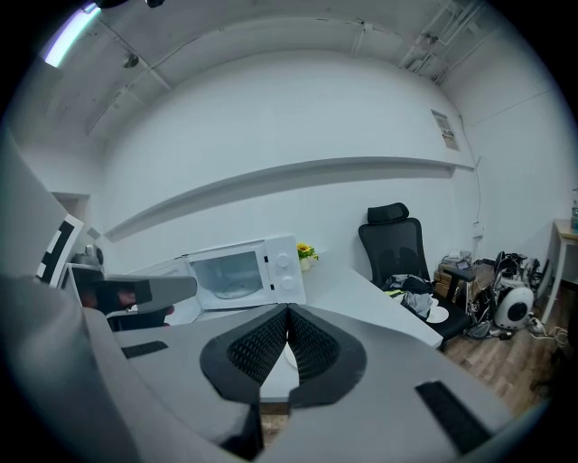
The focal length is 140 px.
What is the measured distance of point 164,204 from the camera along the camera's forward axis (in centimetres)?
105.8

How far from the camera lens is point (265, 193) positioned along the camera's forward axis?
43.99 inches

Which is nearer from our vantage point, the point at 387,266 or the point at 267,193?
the point at 387,266

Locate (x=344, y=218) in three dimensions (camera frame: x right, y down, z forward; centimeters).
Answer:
(47.5, -13.8, 111.5)

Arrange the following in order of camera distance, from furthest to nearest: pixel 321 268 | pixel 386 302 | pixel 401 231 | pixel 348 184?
pixel 348 184 > pixel 401 231 > pixel 321 268 > pixel 386 302

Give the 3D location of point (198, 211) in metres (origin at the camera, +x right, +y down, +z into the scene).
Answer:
(-0.846, -0.218, 1.129)

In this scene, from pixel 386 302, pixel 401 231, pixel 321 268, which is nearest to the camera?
pixel 386 302

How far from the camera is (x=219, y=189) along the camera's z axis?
1116 millimetres

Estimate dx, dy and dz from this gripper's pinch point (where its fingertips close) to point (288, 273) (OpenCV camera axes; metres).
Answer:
(0.005, 0.069, 0.310)

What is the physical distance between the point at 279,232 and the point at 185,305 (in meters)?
0.844

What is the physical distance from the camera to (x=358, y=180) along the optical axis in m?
1.095

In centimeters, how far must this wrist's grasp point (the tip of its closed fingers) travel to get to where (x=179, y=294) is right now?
10.6

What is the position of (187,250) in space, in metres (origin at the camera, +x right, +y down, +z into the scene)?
(-0.996, 0.151, 1.156)

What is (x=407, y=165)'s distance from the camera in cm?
107.1

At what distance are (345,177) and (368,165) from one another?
275 mm

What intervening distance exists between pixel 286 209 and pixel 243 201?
38.1cm

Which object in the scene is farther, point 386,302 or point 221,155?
point 221,155

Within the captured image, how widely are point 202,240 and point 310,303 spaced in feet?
3.725

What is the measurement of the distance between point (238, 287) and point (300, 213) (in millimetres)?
750

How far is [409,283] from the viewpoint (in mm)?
608

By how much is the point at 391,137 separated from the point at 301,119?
2.739 feet

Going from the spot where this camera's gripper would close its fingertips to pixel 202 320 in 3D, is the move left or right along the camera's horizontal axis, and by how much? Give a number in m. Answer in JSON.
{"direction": "left", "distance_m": 0.308}

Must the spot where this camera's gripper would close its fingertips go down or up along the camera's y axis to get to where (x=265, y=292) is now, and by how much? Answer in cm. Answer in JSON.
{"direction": "down", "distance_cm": 15.2}

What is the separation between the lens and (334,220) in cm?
111.9

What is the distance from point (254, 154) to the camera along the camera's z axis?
94.0cm

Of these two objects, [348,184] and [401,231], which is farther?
[348,184]

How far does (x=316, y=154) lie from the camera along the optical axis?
93.7 cm
